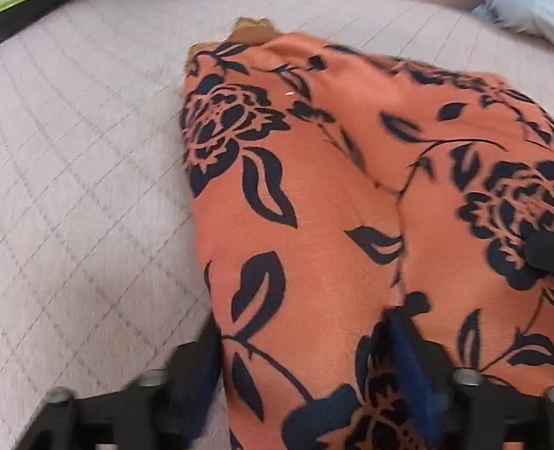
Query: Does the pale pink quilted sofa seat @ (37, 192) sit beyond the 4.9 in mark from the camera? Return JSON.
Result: {"answer": true}
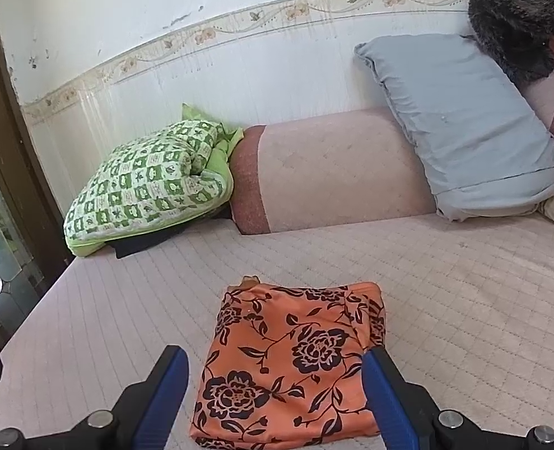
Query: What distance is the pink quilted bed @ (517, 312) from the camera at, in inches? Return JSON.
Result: {"answer_in": 16.8}
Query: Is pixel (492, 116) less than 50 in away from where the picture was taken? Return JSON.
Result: {"answer": true}
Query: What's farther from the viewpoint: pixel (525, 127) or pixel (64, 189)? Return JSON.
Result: {"answer": "pixel (64, 189)"}
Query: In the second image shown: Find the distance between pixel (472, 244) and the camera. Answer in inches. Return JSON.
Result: {"answer_in": 23.9}
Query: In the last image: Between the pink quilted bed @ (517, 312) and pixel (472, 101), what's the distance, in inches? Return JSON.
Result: {"answer_in": 19.5}
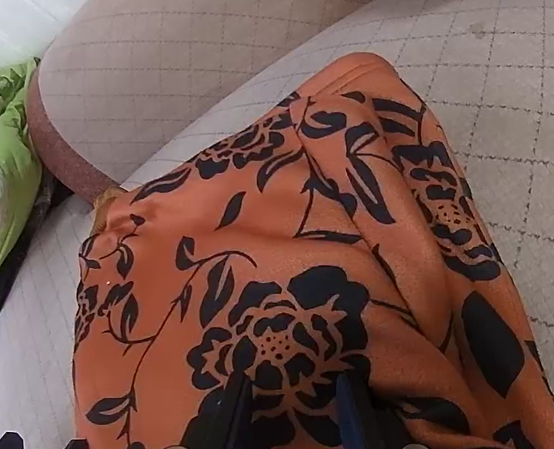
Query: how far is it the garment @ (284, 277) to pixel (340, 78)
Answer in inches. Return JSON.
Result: {"answer_in": 4.5}
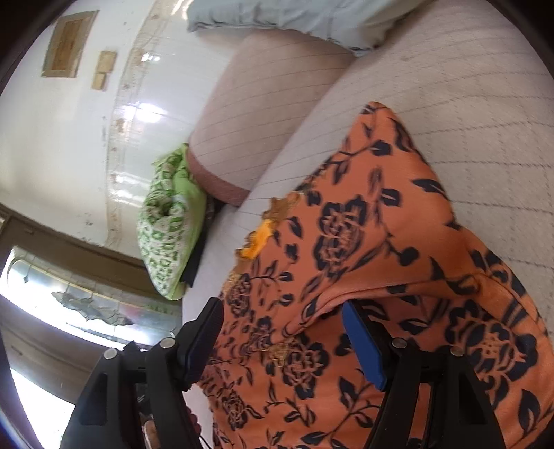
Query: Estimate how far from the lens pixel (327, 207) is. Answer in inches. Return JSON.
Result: {"answer_in": 8.1}
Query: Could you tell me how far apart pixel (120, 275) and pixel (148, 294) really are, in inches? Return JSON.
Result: {"answer_in": 8.5}
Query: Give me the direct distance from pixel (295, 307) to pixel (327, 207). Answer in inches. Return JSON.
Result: {"answer_in": 4.1}
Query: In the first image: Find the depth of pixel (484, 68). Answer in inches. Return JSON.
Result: {"answer_in": 13.2}
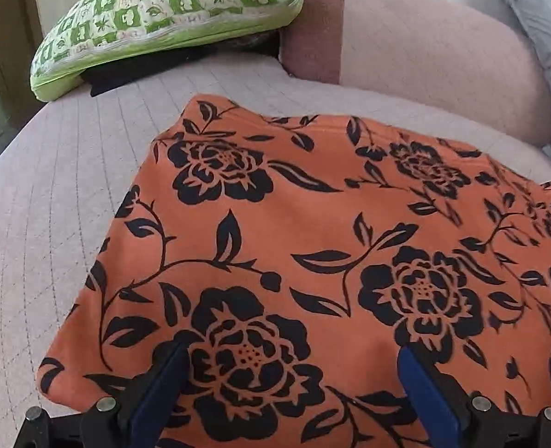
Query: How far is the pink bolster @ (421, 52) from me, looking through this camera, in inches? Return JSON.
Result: {"answer_in": 15.1}
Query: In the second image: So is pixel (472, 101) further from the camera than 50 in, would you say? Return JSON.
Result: {"answer": false}
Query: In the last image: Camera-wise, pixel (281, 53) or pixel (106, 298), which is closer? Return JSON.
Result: {"answer": "pixel (106, 298)"}
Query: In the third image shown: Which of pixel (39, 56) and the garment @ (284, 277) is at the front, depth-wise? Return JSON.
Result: {"answer": "garment @ (284, 277)"}
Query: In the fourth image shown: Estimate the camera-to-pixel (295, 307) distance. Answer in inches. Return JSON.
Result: {"answer_in": 8.3}
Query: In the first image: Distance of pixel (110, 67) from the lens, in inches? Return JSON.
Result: {"answer_in": 12.5}
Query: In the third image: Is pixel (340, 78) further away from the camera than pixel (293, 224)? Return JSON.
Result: {"answer": true}
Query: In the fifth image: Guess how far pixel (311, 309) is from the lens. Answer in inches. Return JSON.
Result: {"answer_in": 5.2}
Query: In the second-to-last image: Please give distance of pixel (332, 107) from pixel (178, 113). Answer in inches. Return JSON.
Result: {"answer_in": 23.9}
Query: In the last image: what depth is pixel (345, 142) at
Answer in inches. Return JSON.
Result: {"answer_in": 9.2}
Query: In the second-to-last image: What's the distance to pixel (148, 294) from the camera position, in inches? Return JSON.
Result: {"answer_in": 41.8}
